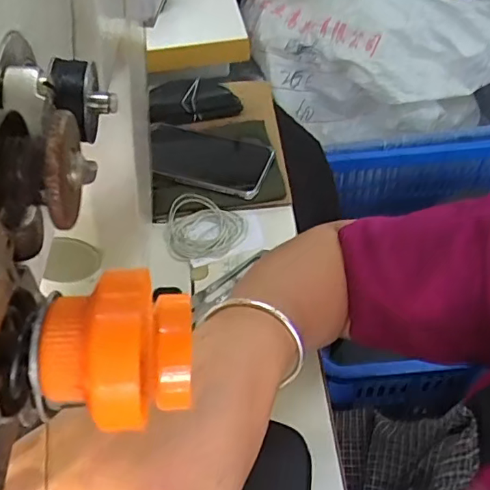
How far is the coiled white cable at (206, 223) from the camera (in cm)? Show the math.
Opposite edges: (165, 229), (247, 228)
Actual span ≈ 8.8 cm
Span in pixels = √((247 - 165)² + (229 - 228)²) = 82 px
Focal length ≈ 520 px
Distance = focal length × actual span / span in pixels = 520 × 8.8 / 82 = 55.8 cm
